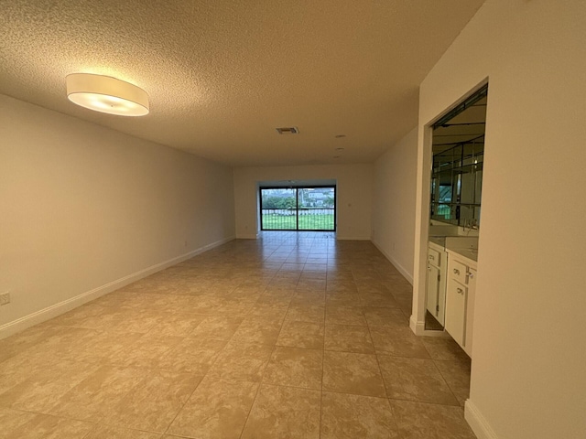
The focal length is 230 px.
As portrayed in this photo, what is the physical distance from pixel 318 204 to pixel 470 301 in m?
7.47

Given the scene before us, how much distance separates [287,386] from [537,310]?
1.48m

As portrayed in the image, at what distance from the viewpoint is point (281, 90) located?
2.13m

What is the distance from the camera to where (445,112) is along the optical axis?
5.54ft

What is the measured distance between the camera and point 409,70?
1.83 m

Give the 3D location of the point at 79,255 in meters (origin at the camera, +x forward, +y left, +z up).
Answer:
(2.89, 2.69, -0.45)

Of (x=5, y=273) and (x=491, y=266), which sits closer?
(x=491, y=266)

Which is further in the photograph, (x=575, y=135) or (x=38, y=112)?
(x=38, y=112)

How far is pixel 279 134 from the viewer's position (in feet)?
11.9

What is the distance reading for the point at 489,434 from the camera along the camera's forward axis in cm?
117

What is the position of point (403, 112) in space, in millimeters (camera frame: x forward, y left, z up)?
(2732, -1311, 1268)

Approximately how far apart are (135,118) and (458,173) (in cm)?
417

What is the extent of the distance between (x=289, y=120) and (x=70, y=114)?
2612mm

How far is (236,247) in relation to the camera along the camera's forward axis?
6.28 metres

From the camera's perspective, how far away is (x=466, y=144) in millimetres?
2832

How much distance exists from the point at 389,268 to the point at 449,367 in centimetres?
257

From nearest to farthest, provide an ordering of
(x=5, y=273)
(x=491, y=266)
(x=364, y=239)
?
(x=491, y=266) < (x=5, y=273) < (x=364, y=239)

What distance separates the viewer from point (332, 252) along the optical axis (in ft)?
18.1

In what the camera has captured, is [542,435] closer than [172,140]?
Yes

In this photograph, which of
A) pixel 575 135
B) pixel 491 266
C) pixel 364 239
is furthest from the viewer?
pixel 364 239

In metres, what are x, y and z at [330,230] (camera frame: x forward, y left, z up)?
(9.00, -1.49, -0.41)

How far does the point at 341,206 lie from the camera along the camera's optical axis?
23.3 ft

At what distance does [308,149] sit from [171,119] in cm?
260
